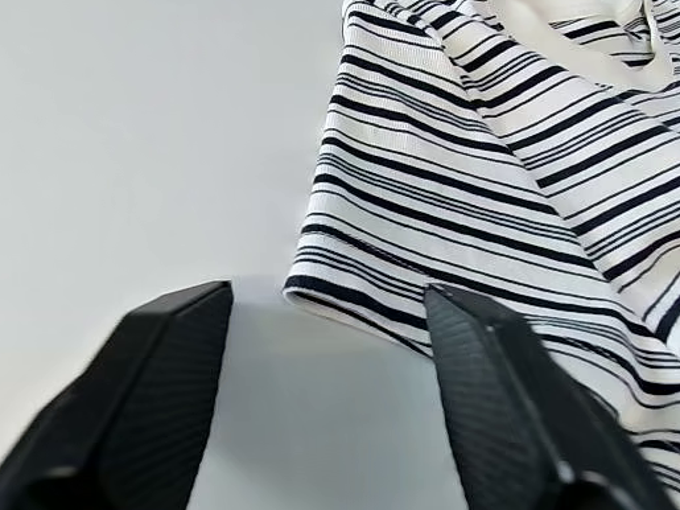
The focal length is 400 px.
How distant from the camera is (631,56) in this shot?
0.212 meters

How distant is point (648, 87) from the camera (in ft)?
0.670

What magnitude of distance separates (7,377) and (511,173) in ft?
0.480

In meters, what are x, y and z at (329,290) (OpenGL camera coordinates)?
(-0.003, -0.009, -0.107)

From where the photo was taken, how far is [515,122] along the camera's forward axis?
0.159 metres

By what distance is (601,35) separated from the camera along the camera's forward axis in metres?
0.209

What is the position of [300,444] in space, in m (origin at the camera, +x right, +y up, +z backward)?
(-0.009, -0.042, -0.087)

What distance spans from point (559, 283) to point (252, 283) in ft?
0.285

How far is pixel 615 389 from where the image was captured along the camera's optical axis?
9.7cm

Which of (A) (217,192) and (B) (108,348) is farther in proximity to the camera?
(A) (217,192)

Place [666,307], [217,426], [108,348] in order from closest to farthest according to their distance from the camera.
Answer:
[108,348]
[217,426]
[666,307]

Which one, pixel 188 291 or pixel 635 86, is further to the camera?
pixel 635 86

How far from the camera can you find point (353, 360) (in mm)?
104

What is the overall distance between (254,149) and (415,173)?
0.051 meters

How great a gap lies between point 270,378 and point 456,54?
151 millimetres

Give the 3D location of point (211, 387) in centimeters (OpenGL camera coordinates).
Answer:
(-2.6, -2.7, -8.1)

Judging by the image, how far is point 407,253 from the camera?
0.110 meters

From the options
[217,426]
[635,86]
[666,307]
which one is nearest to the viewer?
[217,426]

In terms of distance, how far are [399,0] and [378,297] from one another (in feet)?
0.477

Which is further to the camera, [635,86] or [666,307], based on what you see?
[635,86]

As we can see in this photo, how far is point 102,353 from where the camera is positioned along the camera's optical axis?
61 millimetres

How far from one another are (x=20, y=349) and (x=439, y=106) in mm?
138

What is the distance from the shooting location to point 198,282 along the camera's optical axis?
0.332 feet
